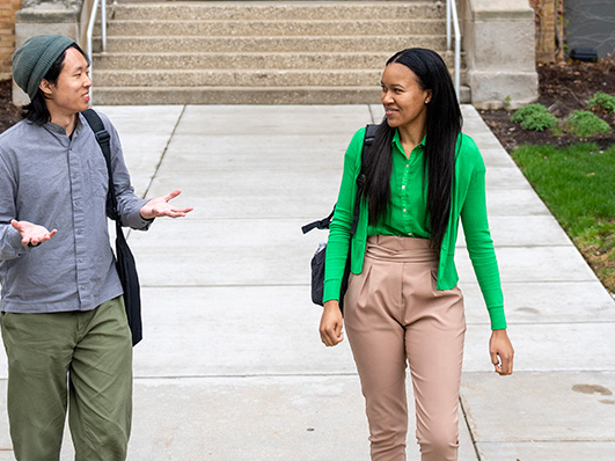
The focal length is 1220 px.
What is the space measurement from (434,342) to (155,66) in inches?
428

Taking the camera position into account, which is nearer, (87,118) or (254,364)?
(87,118)

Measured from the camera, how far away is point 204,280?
828 cm

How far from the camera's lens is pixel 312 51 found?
48.4ft

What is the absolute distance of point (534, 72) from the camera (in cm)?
1366

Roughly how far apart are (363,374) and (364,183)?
2.15 ft

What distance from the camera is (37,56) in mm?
3965

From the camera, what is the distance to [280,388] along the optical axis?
20.7ft

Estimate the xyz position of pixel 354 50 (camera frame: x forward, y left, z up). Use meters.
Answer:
(14.79, -0.58, 2.18)

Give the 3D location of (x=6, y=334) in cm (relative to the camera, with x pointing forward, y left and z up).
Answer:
(410, 101, -35)

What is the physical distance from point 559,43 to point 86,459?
13158 mm

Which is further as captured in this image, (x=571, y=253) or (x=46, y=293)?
(x=571, y=253)

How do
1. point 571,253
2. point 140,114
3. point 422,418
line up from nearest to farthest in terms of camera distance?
point 422,418
point 571,253
point 140,114

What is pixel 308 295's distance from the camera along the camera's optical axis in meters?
7.91

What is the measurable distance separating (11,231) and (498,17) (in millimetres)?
10694

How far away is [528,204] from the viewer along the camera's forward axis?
33.0 ft

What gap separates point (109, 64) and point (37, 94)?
10.6 meters

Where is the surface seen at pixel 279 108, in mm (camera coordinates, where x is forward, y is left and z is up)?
(13869, 315, 1386)

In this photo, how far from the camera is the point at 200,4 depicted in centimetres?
1570

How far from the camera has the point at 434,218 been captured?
13.3 feet

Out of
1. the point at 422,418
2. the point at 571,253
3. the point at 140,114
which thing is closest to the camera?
the point at 422,418

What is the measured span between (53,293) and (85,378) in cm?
31

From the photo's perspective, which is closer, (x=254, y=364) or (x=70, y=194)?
(x=70, y=194)
